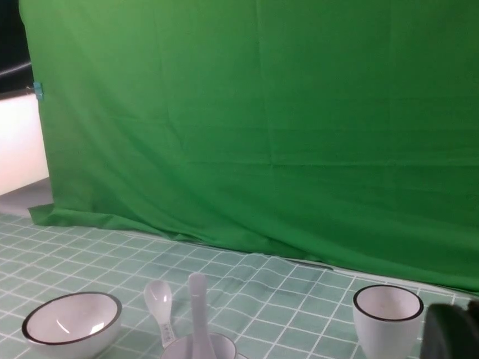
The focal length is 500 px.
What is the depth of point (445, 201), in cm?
71.3
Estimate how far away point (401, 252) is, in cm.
75.5
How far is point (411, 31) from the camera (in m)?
0.669
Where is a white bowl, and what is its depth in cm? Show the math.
Location: (72, 325)
Edge pixels: (21, 327), (120, 327)
Span in pixels = 120 − 21 = 99 px
Real span ≈ 11.3 cm
Distance from the camera = focal length × real span / span in pixels = 500 × 11.3 / 99 = 57.1 cm
